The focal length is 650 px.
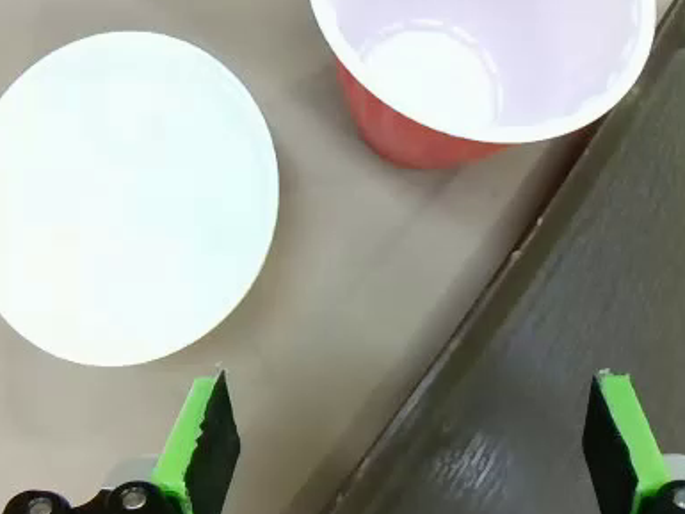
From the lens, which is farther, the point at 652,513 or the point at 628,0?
the point at 628,0

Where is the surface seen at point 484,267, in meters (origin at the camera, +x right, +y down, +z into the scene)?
(0.057, 0.005, 0.255)

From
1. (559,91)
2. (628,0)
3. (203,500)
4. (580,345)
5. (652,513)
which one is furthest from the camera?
(580,345)

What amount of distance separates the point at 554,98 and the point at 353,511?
16.9 centimetres

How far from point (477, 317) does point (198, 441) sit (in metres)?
0.14

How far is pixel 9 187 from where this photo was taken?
0.20 meters

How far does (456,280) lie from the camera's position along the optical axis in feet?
0.83

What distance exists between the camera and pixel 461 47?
25.9cm

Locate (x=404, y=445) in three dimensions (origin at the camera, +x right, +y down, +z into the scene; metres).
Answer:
(0.023, 0.074, 0.244)

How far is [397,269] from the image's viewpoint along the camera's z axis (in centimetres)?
25.3

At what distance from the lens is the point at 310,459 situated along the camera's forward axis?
245mm

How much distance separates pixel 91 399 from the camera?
0.24 m

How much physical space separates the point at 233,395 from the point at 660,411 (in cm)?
17.8

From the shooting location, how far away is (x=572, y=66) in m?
0.20

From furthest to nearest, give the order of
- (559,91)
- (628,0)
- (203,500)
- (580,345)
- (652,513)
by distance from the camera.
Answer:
(580,345), (559,91), (628,0), (203,500), (652,513)

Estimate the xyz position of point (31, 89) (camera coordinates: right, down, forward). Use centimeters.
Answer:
(-10.7, -5.5, 19.8)

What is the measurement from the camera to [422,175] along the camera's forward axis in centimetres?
25.7

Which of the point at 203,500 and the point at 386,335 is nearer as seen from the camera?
the point at 203,500

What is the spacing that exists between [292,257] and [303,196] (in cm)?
2.4

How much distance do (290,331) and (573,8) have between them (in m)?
0.16

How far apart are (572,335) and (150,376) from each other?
0.557 feet

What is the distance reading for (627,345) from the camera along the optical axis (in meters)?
0.25
